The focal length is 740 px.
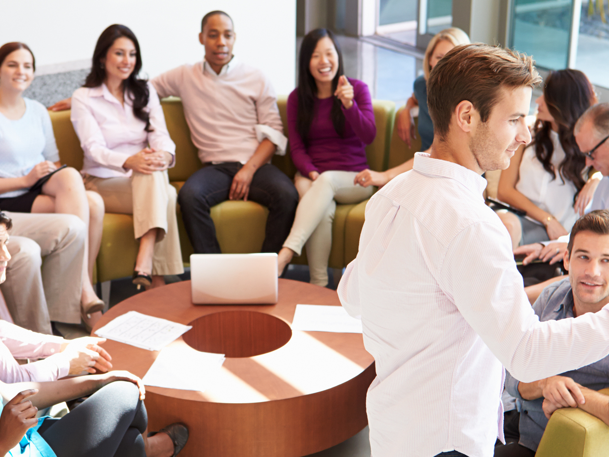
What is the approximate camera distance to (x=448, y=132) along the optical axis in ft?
4.47

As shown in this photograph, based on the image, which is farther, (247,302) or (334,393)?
(247,302)

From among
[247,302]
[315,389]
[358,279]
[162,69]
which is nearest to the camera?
[358,279]

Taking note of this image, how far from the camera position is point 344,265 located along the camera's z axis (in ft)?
12.4

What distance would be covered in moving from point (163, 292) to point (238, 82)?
1503 mm

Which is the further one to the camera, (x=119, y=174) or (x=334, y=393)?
(x=119, y=174)

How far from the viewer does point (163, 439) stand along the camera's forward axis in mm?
2195

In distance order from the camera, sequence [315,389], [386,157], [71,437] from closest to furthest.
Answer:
[71,437] < [315,389] < [386,157]

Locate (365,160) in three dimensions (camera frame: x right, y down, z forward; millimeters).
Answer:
(322, -361, 3962)

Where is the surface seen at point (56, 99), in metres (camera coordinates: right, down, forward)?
(-1.65, -0.86, 4.85)

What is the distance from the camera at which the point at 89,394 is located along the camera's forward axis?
2.14 m

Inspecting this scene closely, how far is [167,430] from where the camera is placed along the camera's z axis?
2225 millimetres

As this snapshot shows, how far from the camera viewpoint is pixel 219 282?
2778mm

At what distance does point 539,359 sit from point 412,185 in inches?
14.8

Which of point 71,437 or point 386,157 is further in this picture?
point 386,157

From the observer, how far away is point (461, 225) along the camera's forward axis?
1270mm

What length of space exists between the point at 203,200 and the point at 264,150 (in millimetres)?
497

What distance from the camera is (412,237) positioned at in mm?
1324

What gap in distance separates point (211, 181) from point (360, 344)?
1.54 metres

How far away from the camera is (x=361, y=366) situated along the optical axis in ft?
7.87

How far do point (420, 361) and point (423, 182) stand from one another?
0.33 m

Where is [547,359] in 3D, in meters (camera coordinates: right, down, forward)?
(0.38, 0.21, 1.21)

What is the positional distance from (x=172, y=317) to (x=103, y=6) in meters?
2.94
